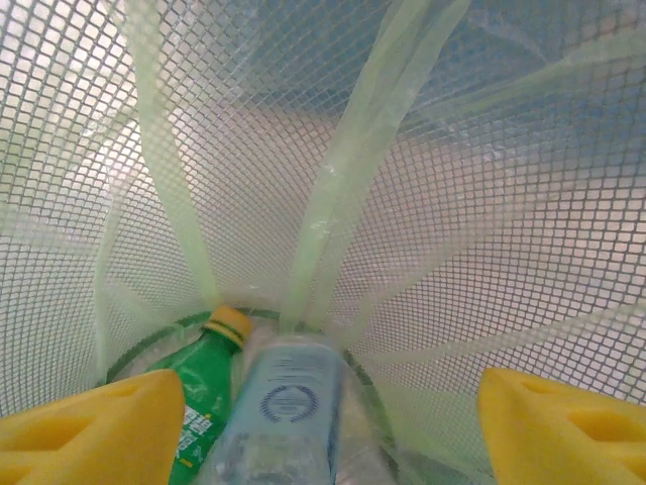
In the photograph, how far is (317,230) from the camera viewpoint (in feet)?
0.604

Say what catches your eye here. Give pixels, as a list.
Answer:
- yellow cap (230, 322)
- pale blue label (288, 404)

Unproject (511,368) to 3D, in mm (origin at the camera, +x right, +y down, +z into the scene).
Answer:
(77, 52, 162)

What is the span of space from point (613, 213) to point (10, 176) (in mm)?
166

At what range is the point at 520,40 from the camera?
9.0cm

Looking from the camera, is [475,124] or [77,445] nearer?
[77,445]

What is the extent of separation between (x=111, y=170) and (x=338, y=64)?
0.268ft

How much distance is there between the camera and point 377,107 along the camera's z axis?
11.8 cm

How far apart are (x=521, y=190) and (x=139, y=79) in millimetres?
113

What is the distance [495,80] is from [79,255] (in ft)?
0.507

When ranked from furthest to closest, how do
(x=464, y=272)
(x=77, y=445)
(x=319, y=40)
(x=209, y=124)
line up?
(x=464, y=272)
(x=209, y=124)
(x=319, y=40)
(x=77, y=445)

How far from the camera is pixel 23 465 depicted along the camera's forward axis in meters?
0.058

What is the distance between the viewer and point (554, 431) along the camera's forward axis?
0.064 metres

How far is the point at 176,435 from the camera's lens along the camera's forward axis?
9.2cm

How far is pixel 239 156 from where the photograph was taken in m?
0.143

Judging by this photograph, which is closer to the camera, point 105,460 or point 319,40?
point 105,460

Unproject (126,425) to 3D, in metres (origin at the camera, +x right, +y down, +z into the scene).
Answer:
(-0.035, 0.033, 0.071)

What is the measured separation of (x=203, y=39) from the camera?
0.102m
